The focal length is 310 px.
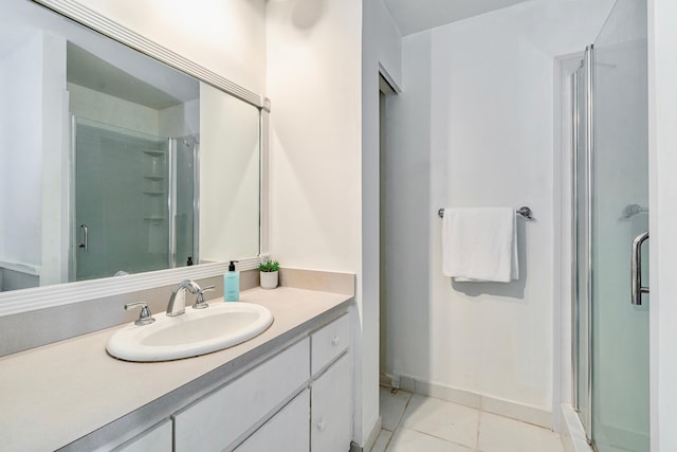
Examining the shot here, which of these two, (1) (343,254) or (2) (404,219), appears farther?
(2) (404,219)

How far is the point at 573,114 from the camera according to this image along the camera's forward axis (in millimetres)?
1561

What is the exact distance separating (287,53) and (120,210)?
109 cm

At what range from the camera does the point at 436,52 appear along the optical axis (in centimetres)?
191

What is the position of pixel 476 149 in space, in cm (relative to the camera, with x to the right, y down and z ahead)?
(80, -44, 180)

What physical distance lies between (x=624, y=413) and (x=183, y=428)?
143 cm

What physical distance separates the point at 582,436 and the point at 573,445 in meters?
0.06

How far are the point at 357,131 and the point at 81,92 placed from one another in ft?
3.26

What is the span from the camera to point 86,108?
0.99 meters

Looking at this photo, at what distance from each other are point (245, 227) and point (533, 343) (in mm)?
1656

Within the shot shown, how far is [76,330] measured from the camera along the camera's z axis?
36.4 inches

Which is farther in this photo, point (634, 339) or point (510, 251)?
point (510, 251)

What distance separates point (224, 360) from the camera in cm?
78

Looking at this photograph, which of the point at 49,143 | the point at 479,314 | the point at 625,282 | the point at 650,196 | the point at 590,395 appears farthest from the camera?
the point at 479,314

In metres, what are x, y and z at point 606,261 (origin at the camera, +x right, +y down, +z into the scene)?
(1.09, 0.15, 1.27)

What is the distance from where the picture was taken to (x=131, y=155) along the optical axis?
1.12m

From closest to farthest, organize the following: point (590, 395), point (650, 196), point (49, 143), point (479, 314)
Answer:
point (650, 196) < point (49, 143) < point (590, 395) < point (479, 314)

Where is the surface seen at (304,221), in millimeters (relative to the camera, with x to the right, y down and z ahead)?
(-172, -21, 1563)

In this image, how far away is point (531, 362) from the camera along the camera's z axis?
170 cm

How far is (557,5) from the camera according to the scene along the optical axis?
1.62m

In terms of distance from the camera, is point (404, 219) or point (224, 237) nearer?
point (224, 237)

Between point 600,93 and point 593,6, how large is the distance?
24.6 inches

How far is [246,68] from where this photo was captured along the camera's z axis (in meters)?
1.55
